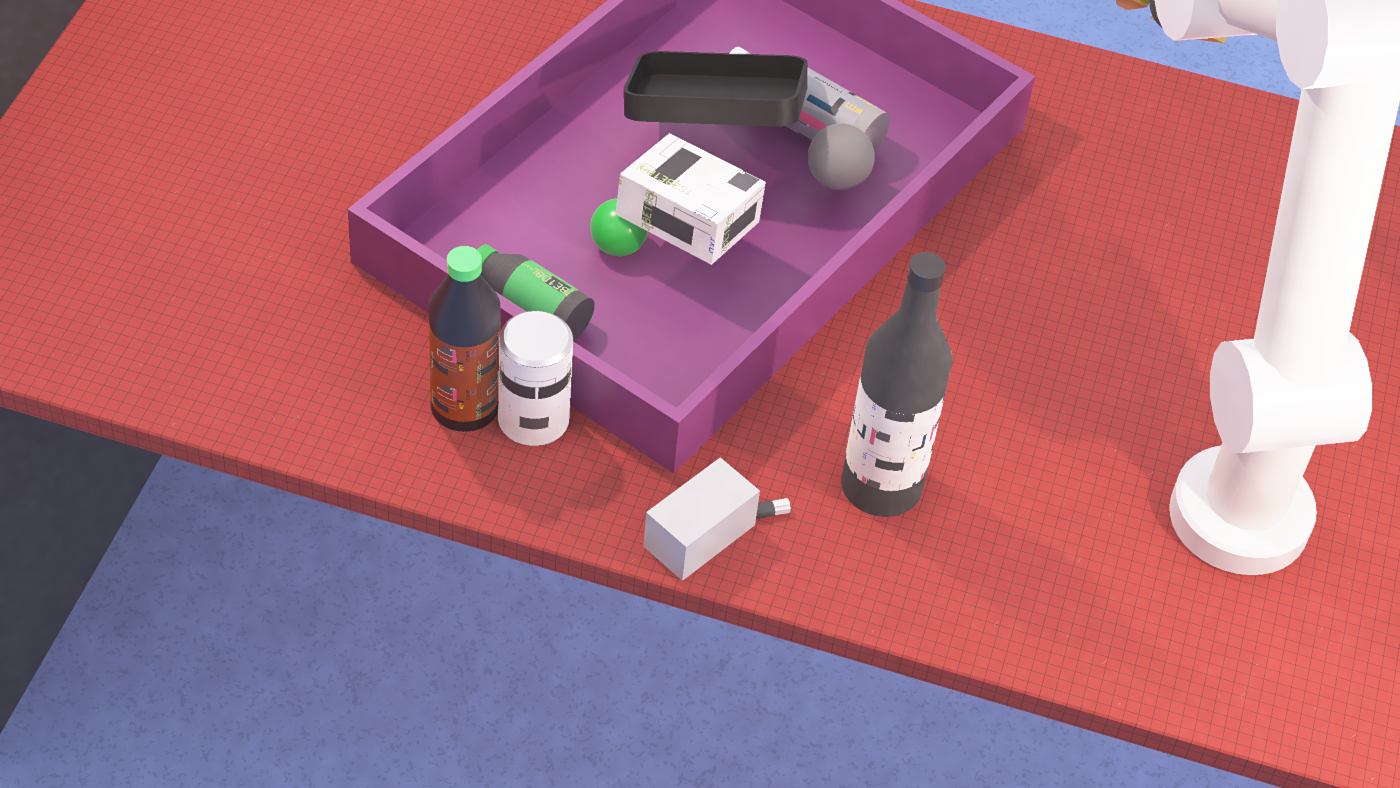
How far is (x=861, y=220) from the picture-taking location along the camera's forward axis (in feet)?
8.257

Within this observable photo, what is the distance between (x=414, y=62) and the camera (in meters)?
2.620

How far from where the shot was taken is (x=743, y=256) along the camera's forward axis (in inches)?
97.41

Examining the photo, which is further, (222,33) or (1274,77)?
(1274,77)

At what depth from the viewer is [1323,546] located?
230.0cm

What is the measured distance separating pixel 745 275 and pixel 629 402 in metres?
0.248

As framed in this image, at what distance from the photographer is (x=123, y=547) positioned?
3171 millimetres

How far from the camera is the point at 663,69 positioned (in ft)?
8.397

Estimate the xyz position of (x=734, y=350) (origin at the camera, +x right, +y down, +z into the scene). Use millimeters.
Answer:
(33, -42, 2396)

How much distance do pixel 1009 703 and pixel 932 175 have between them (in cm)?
55.8

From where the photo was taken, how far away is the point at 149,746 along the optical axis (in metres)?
2.991

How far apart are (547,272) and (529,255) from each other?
0.080 m

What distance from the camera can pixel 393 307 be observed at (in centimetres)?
240.4

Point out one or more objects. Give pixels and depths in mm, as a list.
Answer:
- plug (773, 508): 2269 mm
- can (534, 378): 2228 mm

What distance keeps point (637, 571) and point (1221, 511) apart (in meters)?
0.532

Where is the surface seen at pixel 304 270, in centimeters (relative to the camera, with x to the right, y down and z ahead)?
(-38.4, -12.0, 242.6)

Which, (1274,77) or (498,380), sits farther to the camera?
(1274,77)

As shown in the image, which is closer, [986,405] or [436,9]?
[986,405]
